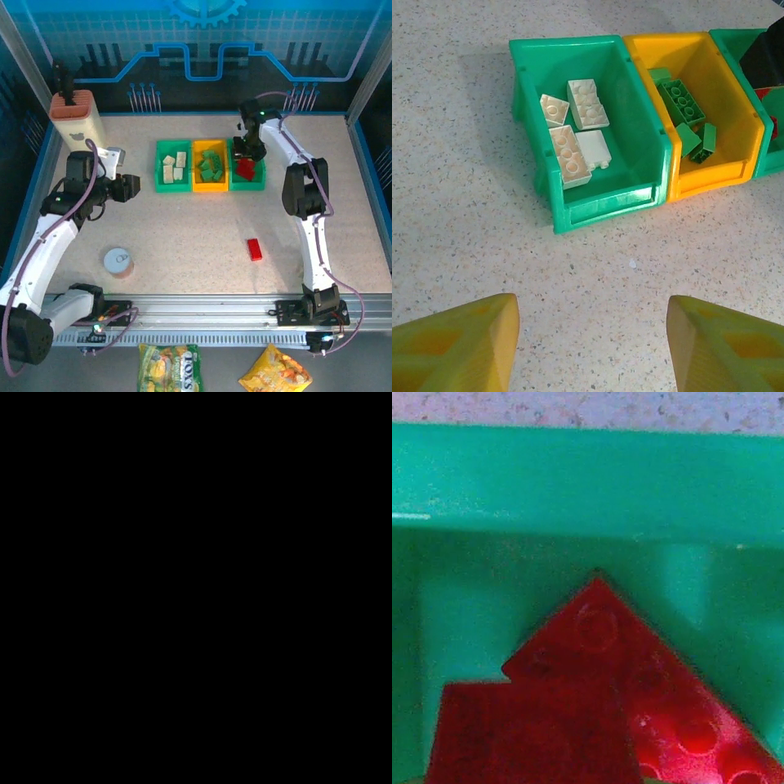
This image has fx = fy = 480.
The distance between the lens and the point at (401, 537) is 11.4 cm.
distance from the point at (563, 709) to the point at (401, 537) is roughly 6.3 cm
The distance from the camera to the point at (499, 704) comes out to 8.0 cm.
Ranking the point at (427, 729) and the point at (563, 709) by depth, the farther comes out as the point at (427, 729).
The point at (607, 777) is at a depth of 6.9 cm.
